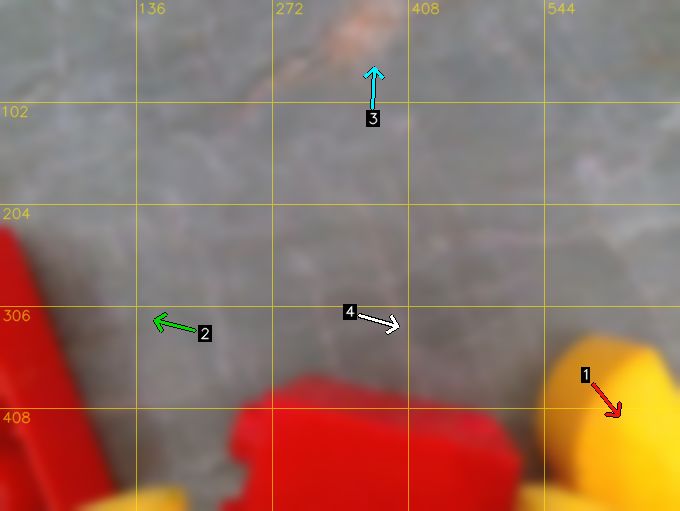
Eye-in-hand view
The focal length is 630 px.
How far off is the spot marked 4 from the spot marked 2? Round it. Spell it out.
Five centimetres
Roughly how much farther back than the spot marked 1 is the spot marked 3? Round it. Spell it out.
Four centimetres
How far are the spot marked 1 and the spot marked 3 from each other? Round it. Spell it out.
Eight centimetres
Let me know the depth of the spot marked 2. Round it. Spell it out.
Thirteen centimetres
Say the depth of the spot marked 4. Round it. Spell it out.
Twelve centimetres
